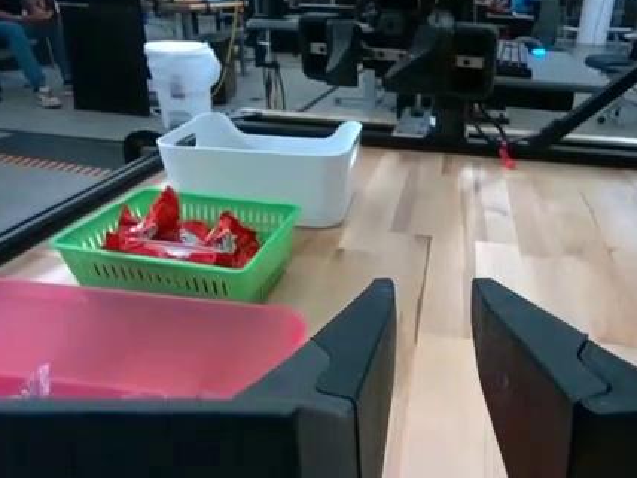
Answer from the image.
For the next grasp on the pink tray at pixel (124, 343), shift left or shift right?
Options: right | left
left
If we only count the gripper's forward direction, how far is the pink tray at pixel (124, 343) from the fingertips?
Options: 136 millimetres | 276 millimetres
136 millimetres
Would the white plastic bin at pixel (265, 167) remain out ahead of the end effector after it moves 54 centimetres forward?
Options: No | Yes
No
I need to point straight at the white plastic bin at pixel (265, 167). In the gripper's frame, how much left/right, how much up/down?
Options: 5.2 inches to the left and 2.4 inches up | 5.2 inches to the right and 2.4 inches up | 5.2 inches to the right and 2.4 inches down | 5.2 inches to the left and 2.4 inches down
5.2 inches to the left and 2.4 inches down
